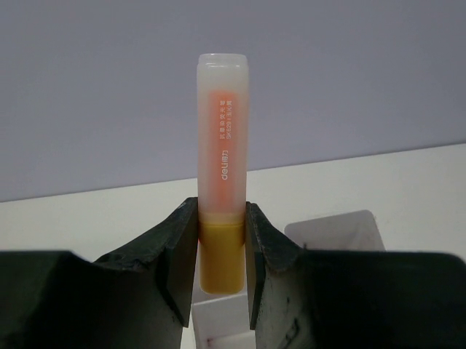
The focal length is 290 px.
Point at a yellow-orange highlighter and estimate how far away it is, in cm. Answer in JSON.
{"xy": [222, 72], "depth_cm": 12.0}
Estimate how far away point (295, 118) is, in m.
0.459
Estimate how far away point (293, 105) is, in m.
0.439
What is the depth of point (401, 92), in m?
0.453
